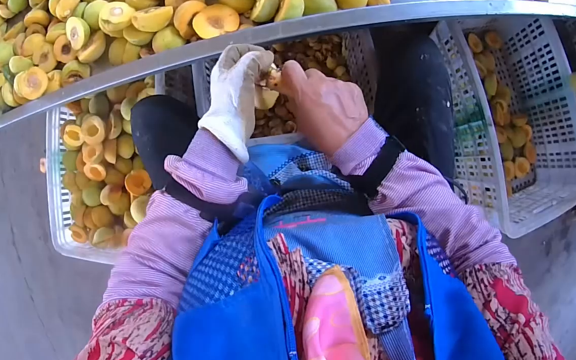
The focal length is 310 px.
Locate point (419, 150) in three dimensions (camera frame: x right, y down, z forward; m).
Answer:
(0.183, -0.037, 0.403)

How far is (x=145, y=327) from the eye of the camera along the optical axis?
0.670 ft

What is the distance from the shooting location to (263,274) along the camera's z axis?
20.7cm

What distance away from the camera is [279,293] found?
0.19 meters

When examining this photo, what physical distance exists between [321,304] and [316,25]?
34.0 cm

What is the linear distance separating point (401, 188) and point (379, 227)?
0.07m

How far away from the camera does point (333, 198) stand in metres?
0.38

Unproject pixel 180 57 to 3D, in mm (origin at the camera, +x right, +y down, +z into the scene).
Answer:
(-149, -177, 403)

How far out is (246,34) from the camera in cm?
38.8

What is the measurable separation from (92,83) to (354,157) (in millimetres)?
414

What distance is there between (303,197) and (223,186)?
11.4 centimetres

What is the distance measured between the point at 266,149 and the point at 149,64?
0.22 m

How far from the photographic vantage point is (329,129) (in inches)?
12.48

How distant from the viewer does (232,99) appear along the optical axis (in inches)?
12.00

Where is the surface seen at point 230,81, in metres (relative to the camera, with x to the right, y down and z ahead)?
(-0.056, -0.100, 0.303)

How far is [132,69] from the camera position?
40.6cm

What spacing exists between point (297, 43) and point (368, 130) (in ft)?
1.94

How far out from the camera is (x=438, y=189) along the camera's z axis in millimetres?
313
